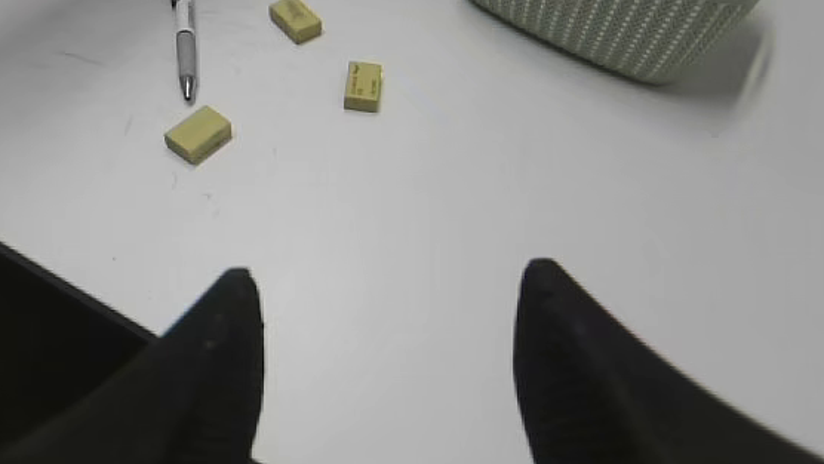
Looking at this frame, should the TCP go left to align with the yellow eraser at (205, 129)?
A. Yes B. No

A.

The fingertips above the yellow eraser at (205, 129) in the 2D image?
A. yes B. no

B.

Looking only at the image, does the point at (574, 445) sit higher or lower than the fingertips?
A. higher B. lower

B.

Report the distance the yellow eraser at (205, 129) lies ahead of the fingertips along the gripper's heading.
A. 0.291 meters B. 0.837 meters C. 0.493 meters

A.

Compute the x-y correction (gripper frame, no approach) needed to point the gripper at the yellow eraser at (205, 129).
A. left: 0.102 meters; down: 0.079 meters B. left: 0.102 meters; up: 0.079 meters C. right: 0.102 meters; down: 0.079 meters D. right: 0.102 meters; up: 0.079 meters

A.

